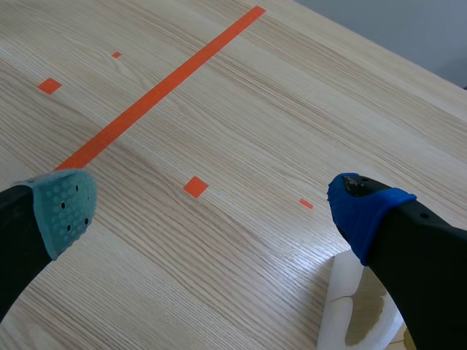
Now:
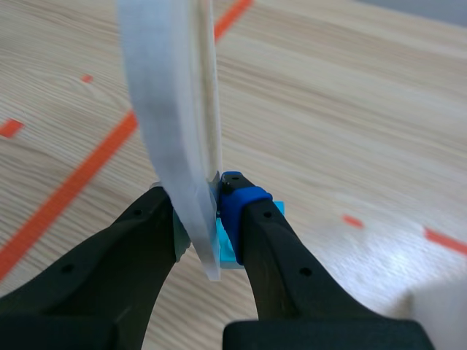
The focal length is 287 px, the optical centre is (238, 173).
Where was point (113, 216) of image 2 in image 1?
[129, 170]
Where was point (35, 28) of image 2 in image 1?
out of view
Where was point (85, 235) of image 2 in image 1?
[107, 181]
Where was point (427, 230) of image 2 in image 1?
hidden
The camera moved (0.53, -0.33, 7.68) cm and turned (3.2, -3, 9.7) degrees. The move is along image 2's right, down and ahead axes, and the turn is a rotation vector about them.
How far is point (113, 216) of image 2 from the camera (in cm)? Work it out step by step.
Match in image 1: (129, 170)
Lens distortion: small
Corrected for the turn = (129, 170) rotated by (-3.2, 3, -9.7) degrees = (148, 203)
Disparity in x = 148 - 113 = 35 px
Pixels from centre = 148 - 238 = -90 px
Depth = (focal length * move right - pixels from centre * move ahead) / disparity = (287 * 0.53 - (-90) * 7.68) / 35 = (152.11 - (-691.2)) / 35 = 843.31 / 35 = 24.1 cm
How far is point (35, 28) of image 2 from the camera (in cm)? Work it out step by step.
Match in image 1: out of view, so can't triangulate
Depth by eye ≈ 37.1 cm
